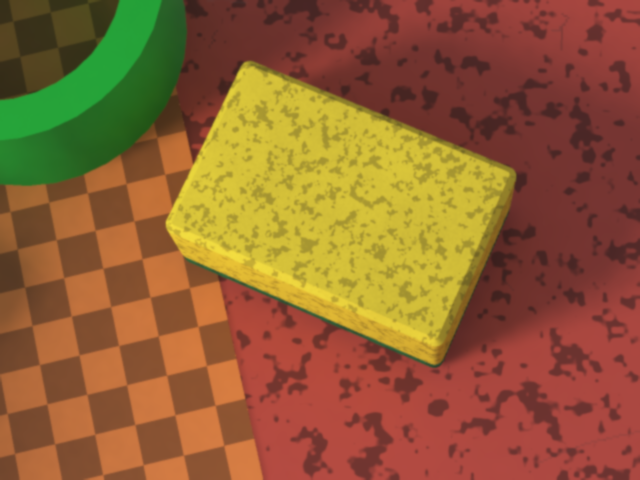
Based on this photo, what's the distance between pixel (425, 242) and the sponge at (342, 213) in centimeters? Tell me briefly.

approx 2.5 cm

Based on this photo, what's the distance between pixel (630, 464) and pixel (309, 37) in centimeters? Tell me briefly.

approx 16.7 cm

Based on this photo, what's the distance between pixel (111, 56) and pixel (92, 131) in centimeters? Tell me briefly.

approx 2.6 cm

Based on this photo, what's the distance between pixel (484, 287) and pixel (346, 160) in centimeters? Tell me briefly.

approx 6.5 cm

How far off is the sponge at (342, 213) from whoever took this picture in centimeters? Tell me briefly.

Somewhere near 47.0 cm.

